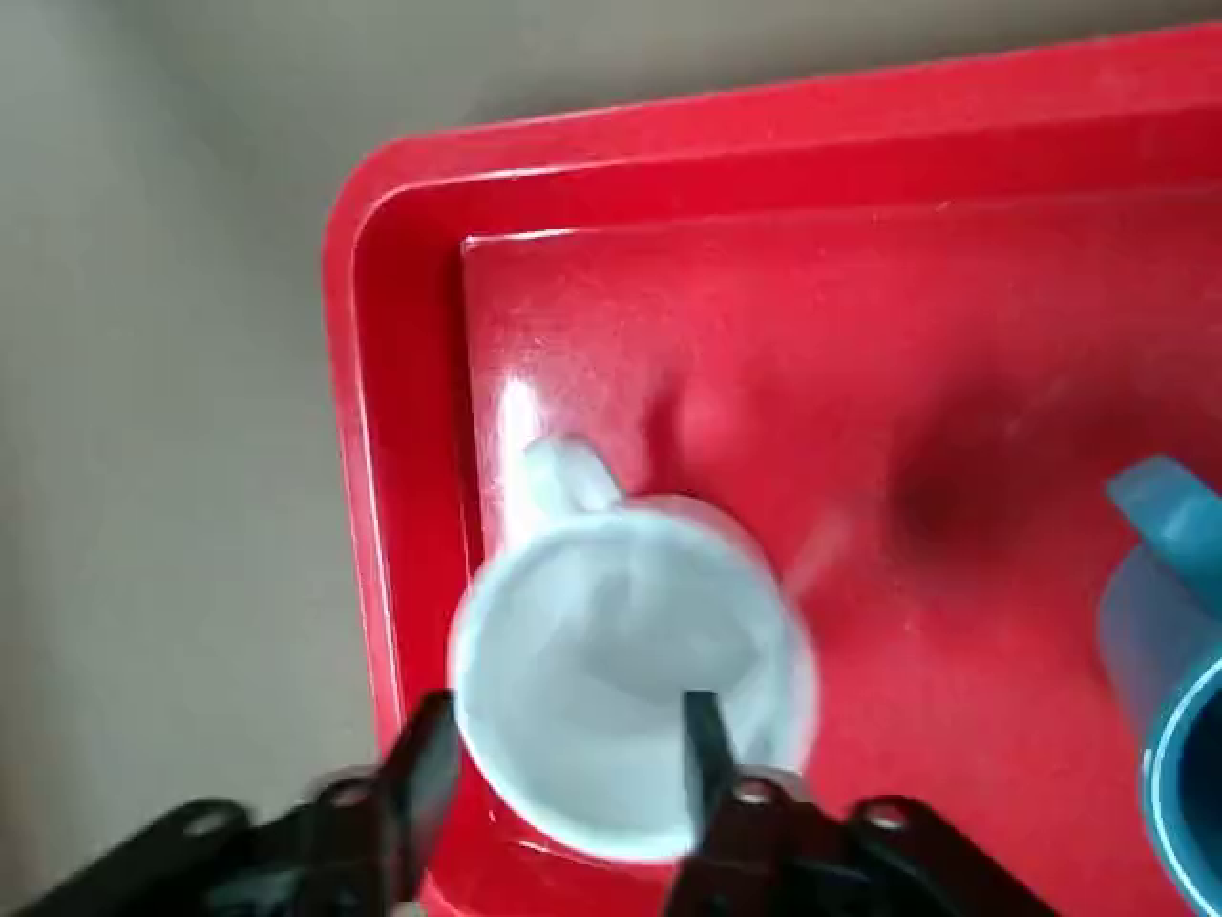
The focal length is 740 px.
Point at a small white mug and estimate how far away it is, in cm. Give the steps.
Pixel: (631, 671)
Endpoints: (535, 828), (713, 525)
Apparent size = √((713 − 535)² + (828 − 525)²) = 351 px
True size ≈ 8.7 cm
Depth = focal length × true size ÷ apparent size = 740 × 8.7 ÷ 351 = 18.3 cm
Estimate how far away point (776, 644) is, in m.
0.184
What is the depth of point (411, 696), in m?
0.248
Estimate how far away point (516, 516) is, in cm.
24.5
